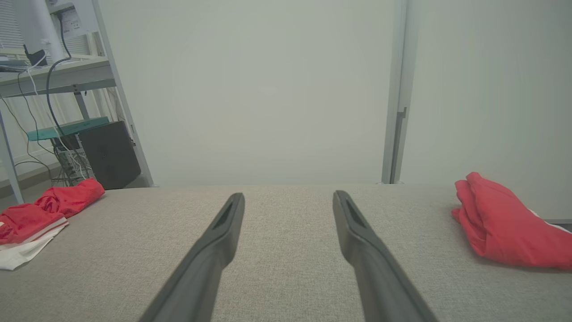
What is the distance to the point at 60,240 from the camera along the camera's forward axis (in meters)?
0.38

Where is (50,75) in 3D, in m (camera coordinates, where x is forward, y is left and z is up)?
(0.893, 1.002, 0.447)

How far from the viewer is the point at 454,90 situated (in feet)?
2.14

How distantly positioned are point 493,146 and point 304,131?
615 millimetres

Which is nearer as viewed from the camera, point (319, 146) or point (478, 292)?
point (478, 292)

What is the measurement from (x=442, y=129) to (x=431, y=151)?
0.08 m

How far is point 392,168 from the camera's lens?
782 mm

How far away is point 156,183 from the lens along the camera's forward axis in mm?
975

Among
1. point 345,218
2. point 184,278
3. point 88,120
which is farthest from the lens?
point 88,120

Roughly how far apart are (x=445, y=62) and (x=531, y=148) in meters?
0.41

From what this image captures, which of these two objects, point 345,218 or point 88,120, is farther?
point 88,120

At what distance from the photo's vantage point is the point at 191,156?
0.89 metres

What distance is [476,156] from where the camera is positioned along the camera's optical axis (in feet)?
2.35

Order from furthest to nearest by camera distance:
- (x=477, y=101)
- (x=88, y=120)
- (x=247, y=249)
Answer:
(x=88, y=120), (x=477, y=101), (x=247, y=249)

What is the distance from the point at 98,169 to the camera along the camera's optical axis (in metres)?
1.42

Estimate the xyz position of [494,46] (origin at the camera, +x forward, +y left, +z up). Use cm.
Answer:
(58.8, -58.8, 37.6)

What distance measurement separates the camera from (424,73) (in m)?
0.65

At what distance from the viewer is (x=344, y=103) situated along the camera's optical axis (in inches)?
28.34

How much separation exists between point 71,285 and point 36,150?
9.470 feet

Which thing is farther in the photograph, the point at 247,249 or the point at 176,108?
the point at 176,108

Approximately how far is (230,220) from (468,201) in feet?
1.22

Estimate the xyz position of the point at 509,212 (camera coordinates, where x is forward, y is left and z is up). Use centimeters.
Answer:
(28.3, -30.0, -4.3)

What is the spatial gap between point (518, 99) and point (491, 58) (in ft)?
0.51
